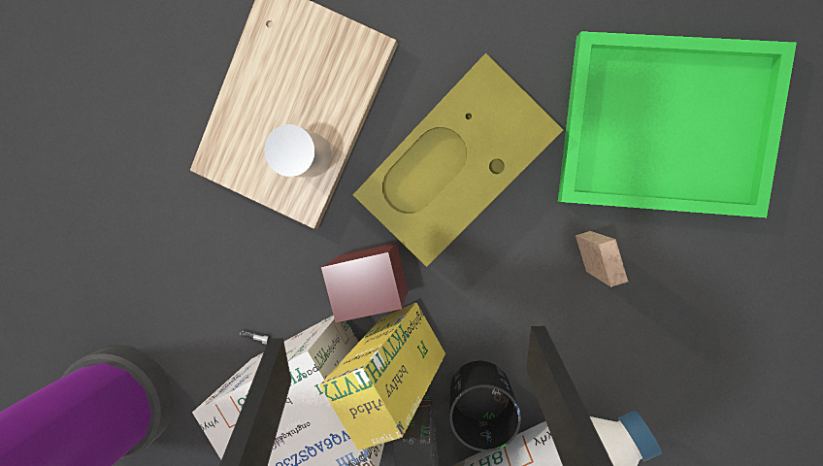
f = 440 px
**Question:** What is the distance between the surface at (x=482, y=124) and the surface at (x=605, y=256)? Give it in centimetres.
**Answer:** approximately 12.0 cm

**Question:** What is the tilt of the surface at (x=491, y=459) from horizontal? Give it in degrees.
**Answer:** approximately 83 degrees

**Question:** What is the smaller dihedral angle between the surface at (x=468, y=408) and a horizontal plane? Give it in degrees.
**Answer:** approximately 0 degrees

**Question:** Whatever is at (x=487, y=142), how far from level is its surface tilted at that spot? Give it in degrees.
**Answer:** approximately 0 degrees

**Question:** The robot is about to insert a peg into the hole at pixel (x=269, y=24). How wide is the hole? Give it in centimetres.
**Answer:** approximately 0.5 cm

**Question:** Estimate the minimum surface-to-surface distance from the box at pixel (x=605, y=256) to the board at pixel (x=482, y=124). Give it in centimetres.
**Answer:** approximately 6.4 cm

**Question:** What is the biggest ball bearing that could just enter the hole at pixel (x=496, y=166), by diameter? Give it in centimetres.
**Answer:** approximately 1.1 cm

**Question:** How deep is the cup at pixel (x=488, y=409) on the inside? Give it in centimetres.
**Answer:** approximately 3.7 cm

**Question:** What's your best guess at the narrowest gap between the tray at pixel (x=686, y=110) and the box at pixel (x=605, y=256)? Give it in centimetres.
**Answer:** approximately 2.0 cm

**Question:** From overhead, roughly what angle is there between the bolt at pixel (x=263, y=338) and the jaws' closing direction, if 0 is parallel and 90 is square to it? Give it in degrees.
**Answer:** approximately 15 degrees

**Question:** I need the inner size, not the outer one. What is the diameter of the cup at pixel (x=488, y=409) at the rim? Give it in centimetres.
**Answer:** approximately 4.5 cm

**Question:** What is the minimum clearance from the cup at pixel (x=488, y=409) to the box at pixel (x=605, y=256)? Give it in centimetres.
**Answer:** approximately 9.9 cm

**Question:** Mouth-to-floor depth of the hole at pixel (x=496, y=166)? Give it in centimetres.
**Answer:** approximately 0.9 cm

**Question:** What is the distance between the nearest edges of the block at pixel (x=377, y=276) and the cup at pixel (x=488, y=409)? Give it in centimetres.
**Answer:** approximately 7.2 cm

